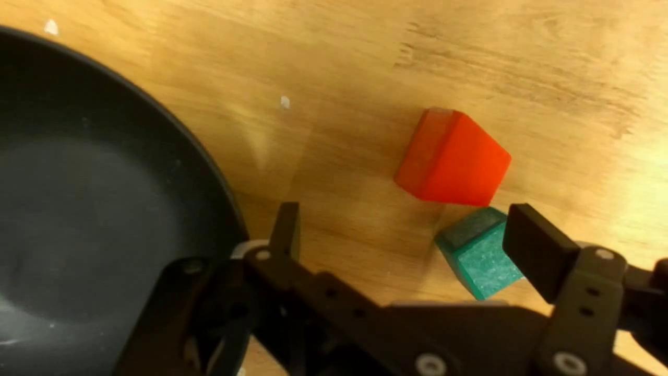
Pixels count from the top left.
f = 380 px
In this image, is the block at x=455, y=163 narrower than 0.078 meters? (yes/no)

Yes

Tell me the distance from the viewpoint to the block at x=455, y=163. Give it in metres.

0.158

